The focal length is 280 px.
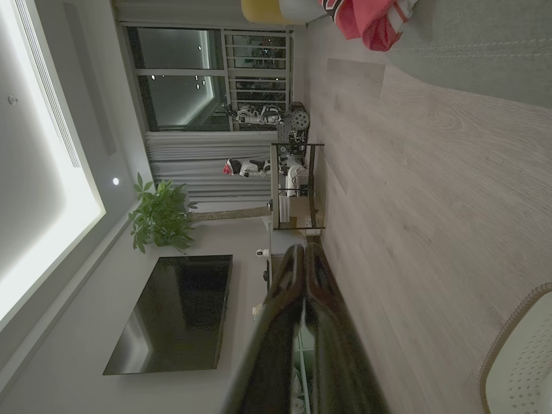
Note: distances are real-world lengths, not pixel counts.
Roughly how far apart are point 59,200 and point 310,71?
9.954 feet

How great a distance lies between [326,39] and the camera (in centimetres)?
224.2

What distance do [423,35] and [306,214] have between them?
235.5 centimetres

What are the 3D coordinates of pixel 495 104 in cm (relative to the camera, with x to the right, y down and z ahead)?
(47.4, -22.3, 57.7)

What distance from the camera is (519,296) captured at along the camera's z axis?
1.759 feet

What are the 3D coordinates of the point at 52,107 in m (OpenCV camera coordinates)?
(-2.281, -1.017, 3.114)

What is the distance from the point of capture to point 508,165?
55.2 centimetres

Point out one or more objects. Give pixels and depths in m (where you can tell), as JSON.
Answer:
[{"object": "small shelf", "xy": [294, 186], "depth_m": 3.190}, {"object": "potted plant", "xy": [159, 215], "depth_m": 3.757}, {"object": "clothing", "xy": [371, 20]}, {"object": "dark screen", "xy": [176, 313], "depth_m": 2.600}]

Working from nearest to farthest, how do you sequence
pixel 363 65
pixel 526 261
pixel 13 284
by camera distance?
1. pixel 526 261
2. pixel 363 65
3. pixel 13 284

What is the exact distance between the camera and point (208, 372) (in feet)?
6.945

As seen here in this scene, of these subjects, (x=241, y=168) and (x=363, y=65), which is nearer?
(x=363, y=65)

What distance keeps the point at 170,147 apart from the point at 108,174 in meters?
0.840

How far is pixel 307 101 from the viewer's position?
3.421 m

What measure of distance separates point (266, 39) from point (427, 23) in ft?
12.923

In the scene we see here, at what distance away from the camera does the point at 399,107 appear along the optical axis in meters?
1.042

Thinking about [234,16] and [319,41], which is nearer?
[319,41]

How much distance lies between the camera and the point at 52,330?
2667mm

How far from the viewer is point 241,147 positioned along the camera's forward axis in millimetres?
4033
